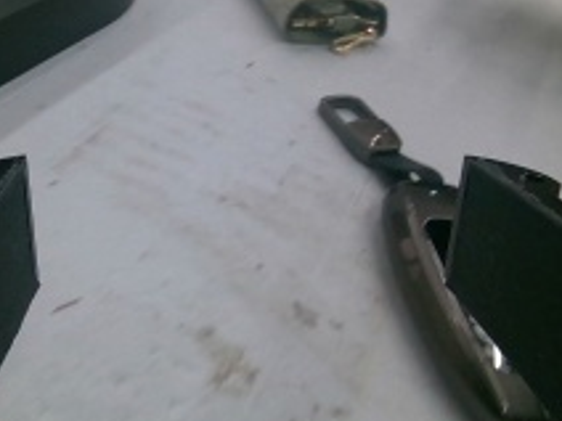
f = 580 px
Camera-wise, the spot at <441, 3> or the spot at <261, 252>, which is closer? The spot at <261, 252>
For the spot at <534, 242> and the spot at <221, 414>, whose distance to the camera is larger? The spot at <221, 414>
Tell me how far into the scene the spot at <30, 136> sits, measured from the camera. 0.201 m
